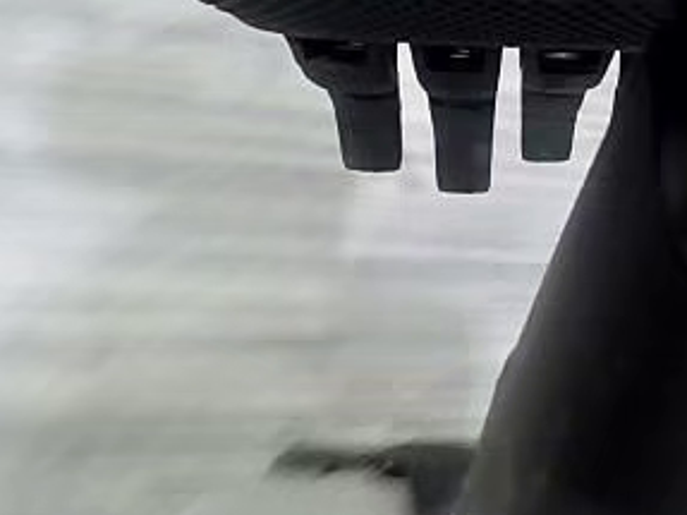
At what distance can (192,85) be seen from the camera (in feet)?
2.105

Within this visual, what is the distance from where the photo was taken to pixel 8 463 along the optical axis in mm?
614

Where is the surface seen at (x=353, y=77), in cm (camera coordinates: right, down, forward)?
(0.1, -3.0, 12.2)

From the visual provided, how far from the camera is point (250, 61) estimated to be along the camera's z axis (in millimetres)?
645

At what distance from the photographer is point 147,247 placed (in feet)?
2.068

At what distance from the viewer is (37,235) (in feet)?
2.065

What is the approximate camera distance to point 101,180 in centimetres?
63.4

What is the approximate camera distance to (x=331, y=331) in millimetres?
626

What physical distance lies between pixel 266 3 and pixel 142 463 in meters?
0.581

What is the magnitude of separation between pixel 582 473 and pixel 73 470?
0.593m

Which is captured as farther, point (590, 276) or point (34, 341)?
point (34, 341)

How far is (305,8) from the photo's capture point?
7.8 cm

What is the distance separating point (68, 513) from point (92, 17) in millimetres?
375

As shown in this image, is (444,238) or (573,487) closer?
(573,487)

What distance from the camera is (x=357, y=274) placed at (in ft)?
2.066

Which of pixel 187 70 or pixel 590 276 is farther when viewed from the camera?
pixel 187 70

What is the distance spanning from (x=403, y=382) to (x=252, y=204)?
0.624ft

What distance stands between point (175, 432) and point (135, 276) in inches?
4.80

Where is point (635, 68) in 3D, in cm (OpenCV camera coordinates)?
(2.8, -1.9, 6.7)

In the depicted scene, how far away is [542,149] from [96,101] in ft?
1.773

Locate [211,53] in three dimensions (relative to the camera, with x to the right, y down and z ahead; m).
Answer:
(-0.107, -0.172, 0.645)
